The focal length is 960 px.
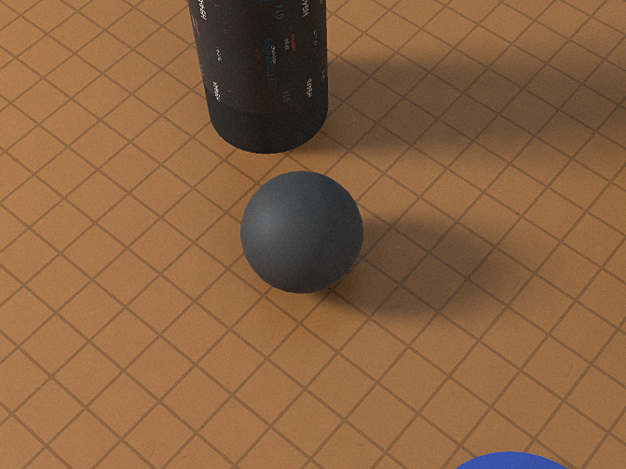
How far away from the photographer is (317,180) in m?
0.503

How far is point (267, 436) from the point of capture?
495 millimetres

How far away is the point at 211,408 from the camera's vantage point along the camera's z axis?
504 mm

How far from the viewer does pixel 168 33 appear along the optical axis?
645 millimetres

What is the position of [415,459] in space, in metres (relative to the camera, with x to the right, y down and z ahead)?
(0.052, 0.114, 0.486)

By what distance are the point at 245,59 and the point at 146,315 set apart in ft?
0.497

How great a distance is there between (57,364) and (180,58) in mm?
224

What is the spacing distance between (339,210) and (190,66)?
190 millimetres

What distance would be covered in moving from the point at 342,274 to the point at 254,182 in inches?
4.00

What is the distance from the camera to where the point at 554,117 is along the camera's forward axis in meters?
0.598

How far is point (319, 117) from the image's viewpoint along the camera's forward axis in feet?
1.928

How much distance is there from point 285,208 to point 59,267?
0.149 meters

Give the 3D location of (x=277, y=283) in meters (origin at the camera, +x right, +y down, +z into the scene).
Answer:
(-0.019, 0.026, 0.505)

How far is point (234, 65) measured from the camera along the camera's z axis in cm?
52.4

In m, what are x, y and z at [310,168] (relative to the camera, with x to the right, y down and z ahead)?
(-0.001, -0.040, 0.583)

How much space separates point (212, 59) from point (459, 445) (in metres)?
0.247

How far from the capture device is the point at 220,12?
1.613ft

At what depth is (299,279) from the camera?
1.632 ft
